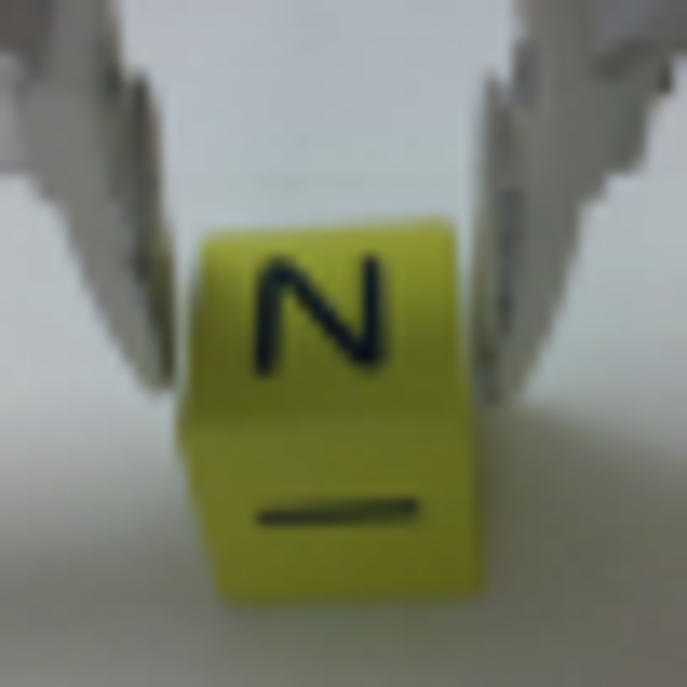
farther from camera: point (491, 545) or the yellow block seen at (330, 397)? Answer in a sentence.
Between point (491, 545) and the yellow block seen at (330, 397), the more distant from the lens is point (491, 545).
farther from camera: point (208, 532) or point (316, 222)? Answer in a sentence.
Between point (208, 532) and point (316, 222), the more distant from the lens is point (316, 222).
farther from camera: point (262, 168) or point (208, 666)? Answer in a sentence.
Between point (262, 168) and point (208, 666), the more distant from the lens is point (262, 168).
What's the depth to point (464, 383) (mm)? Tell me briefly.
Looking through the camera, point (464, 383) is about 162 millimeters away.
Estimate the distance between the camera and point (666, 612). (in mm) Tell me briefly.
The z-distance from the camera to point (666, 612) is 181 millimeters.
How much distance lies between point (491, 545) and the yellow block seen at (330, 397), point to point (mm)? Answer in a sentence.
The actual distance between point (491, 545) and the yellow block seen at (330, 397) is close to 42 millimeters.
